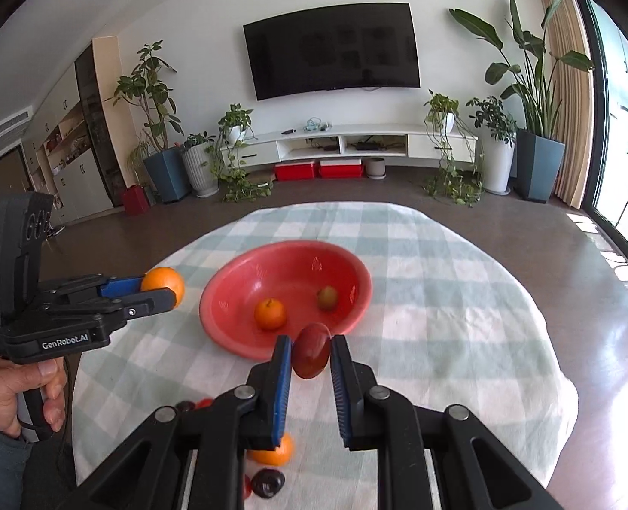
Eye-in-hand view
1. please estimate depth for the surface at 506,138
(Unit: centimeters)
Approximately 135.8 centimeters.
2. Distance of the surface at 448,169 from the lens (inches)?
Approximately 64.9 inches.
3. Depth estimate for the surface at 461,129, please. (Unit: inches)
Approximately 62.5 inches.
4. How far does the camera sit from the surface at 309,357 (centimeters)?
Approximately 10.8 centimeters.
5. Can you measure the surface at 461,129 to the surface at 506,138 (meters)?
Approximately 0.357 meters.
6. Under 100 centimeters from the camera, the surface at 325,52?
No.
